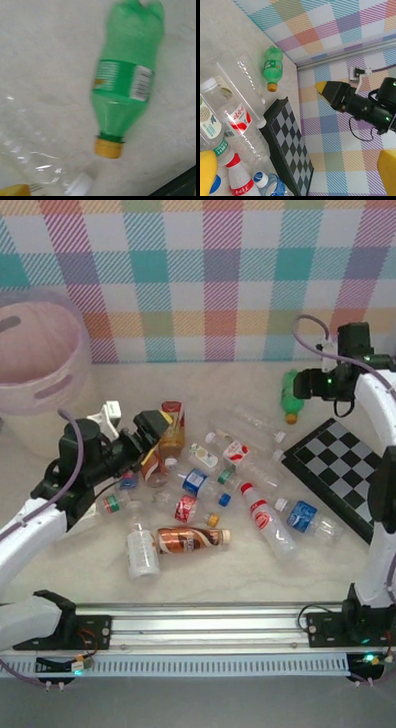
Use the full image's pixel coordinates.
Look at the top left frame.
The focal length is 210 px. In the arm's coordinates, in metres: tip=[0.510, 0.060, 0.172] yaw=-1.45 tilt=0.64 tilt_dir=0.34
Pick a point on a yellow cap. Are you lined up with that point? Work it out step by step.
Yellow cap: at (109, 147)
Where the gripper would land, going straight down: (134, 167)
Offset right in the image ≈ -0.019 m
Offset up in the image ≈ 0.023 m
Image right, in the arm's axes = (cos(yaw), sin(yaw)) = (cos(-1.45), sin(-1.45)) = (0.121, -0.993)
Image up, in the arm's axes = (-sin(yaw), cos(yaw)) = (0.993, 0.121)
Move = offset right × image right + offset up × image up = -0.019 × (0.121, -0.993) + 0.023 × (0.993, 0.121) = (0.021, 0.022) m
Goal = tip + move = (0.510, 0.060) + (0.021, 0.022) = (0.531, 0.082) m
Length of the move = √(0.021² + 0.022²) = 0.030 m
Lined up (within 0.02 m)? 0.030 ≥ 0.02, so no
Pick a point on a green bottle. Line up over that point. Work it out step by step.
Green bottle: at (125, 87)
Where the gripper would land, going straight down: (134, 167)
Offset right in the image ≈ -0.001 m
Offset up in the image ≈ 0.074 m
Image right, in the arm's axes = (cos(yaw), sin(yaw)) = (cos(-1.45), sin(-1.45)) = (0.121, -0.993)
Image up, in the arm's axes = (-sin(yaw), cos(yaw)) = (0.993, 0.121)
Move = offset right × image right + offset up × image up = -0.001 × (0.121, -0.993) + 0.074 × (0.993, 0.121) = (0.073, 0.010) m
Goal = tip + move = (0.510, 0.060) + (0.073, 0.010) = (0.583, 0.070) m
Length of the move = √(0.073² + 0.010²) = 0.074 m
Lined up before the move (within 0.02 m)? 0.074 ≥ 0.02, so no
